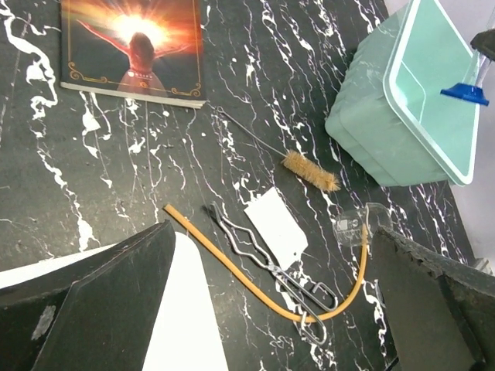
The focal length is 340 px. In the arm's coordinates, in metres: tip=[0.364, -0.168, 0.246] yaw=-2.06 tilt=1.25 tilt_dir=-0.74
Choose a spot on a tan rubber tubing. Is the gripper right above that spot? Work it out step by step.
Tan rubber tubing: pixel (186, 222)
Going straight down, the gripper lands at: (129, 259)
Gap right in the image ≈ 0.054 m
Gap up in the image ≈ 0.041 m
Image right, in the arm's axes = (cos(yaw), sin(yaw)) = (cos(-2.06), sin(-2.06)) = (-0.470, -0.883)
Image up, in the arm's axes = (-sin(yaw), cos(yaw)) = (0.883, -0.470)
Move = gap right × image right + gap up × image up = 0.054 × (-0.470, -0.883) + 0.041 × (0.883, -0.470) = (0.011, -0.067) m
New position = tip + move = (0.364, -0.168) + (0.011, -0.067) = (0.375, -0.235) m
Distance to move = √(0.011² + (-0.067)²) = 0.068 m
Lined up (within 0.02 m)? 0.068 ≥ 0.02, so no
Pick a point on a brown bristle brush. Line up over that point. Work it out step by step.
Brown bristle brush: pixel (310, 171)
Going straight down, the gripper lands at: (129, 259)
Gap right in the image ≈ 0.222 m
Gap up in the image ≈ 0.133 m
Image right, in the arm's axes = (cos(yaw), sin(yaw)) = (cos(-2.06), sin(-2.06)) = (-0.470, -0.883)
Image up, in the arm's axes = (-sin(yaw), cos(yaw)) = (0.883, -0.470)
Move = gap right × image right + gap up × image up = 0.222 × (-0.470, -0.883) + 0.133 × (0.883, -0.470) = (0.013, -0.259) m
New position = tip + move = (0.364, -0.168) + (0.013, -0.259) = (0.377, -0.427) m
Distance to move = √(0.013² + (-0.259)²) = 0.259 m
Already lined up (within 0.02 m)? 0.259 ≥ 0.02, so no
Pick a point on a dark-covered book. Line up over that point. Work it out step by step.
Dark-covered book: pixel (135, 46)
Going straight down, the gripper lands at: (129, 259)
Gap right in the image ≈ -0.025 m
Gap up in the image ≈ 0.224 m
Image right, in the arm's axes = (cos(yaw), sin(yaw)) = (cos(-2.06), sin(-2.06)) = (-0.470, -0.883)
Image up, in the arm's axes = (-sin(yaw), cos(yaw)) = (0.883, -0.470)
Move = gap right × image right + gap up × image up = -0.025 × (-0.470, -0.883) + 0.224 × (0.883, -0.470) = (0.210, -0.083) m
New position = tip + move = (0.364, -0.168) + (0.210, -0.083) = (0.574, -0.251) m
Distance to move = √(0.210² + (-0.083)²) = 0.226 m
Already lined up (within 0.02 m)? 0.226 ≥ 0.02, so no
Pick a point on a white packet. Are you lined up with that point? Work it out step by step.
White packet: pixel (274, 227)
Going straight down, the gripper lands at: (129, 259)
Gap right in the image ≈ 0.173 m
Gap up in the image ≈ 0.049 m
Image right, in the arm's axes = (cos(yaw), sin(yaw)) = (cos(-2.06), sin(-2.06)) = (-0.470, -0.883)
Image up, in the arm's axes = (-sin(yaw), cos(yaw)) = (0.883, -0.470)
Move = gap right × image right + gap up × image up = 0.173 × (-0.470, -0.883) + 0.049 × (0.883, -0.470) = (-0.038, -0.176) m
New position = tip + move = (0.364, -0.168) + (-0.038, -0.176) = (0.326, -0.344) m
Distance to move = √((-0.038)² + (-0.176)²) = 0.180 m
Lined up (within 0.02 m)? 0.180 ≥ 0.02, so no
